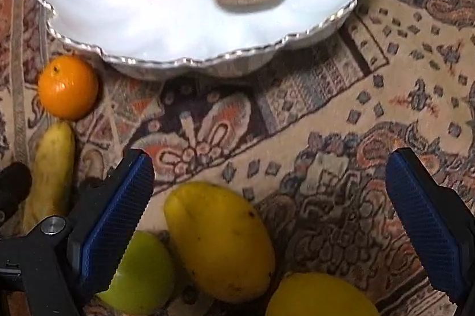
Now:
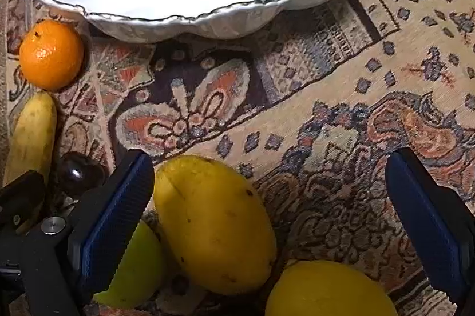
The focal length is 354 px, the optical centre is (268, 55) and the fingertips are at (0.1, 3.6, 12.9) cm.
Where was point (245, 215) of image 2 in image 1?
[247, 232]
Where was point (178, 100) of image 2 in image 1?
[187, 131]
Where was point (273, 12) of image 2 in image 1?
[272, 54]
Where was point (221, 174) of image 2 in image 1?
[226, 197]
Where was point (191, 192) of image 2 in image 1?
[199, 213]
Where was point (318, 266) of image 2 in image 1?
[312, 277]
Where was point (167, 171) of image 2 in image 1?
[178, 194]
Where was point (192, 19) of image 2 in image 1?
[199, 62]
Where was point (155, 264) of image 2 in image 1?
[167, 276]
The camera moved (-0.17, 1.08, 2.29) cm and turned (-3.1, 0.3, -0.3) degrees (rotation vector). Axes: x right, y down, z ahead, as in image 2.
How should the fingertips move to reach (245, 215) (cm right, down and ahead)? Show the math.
Same point in image 1: (247, 232)
Lens distortion: too large to triangulate
Depth ≈ 14.2 cm
Right of the camera ≈ -1.0 cm
Down from the camera ≈ 6.9 cm
Offset = (right, down, depth) − fingertips = (-1.0, 6.9, 14.2) − (0.1, 3.6, 12.9) = (-1.1, 3.3, 1.3) cm
Is that point where the fingertips would close? no
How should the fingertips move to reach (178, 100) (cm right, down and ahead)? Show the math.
Same point in image 1: (187, 131)
Lens distortion: too large to triangulate
Depth ≈ 20.5 cm
Right of the camera ≈ -5.4 cm
Down from the camera ≈ 2.7 cm
Offset = (right, down, depth) − fingertips = (-5.4, 2.7, 20.5) − (0.1, 3.6, 12.9) = (-5.5, -0.9, 7.6) cm
Is that point where the fingertips would close? no
